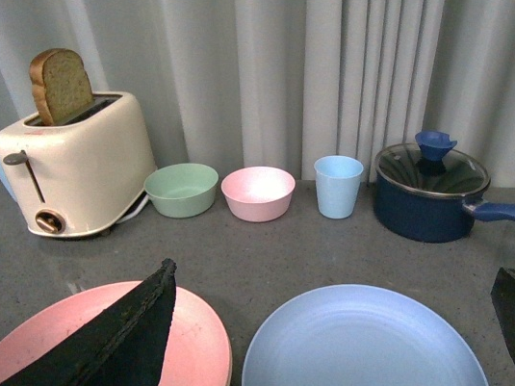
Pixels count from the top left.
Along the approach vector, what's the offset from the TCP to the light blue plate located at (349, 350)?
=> 7.4 inches
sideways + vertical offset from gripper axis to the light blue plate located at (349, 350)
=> Right 1.7 inches / down 10.8 inches
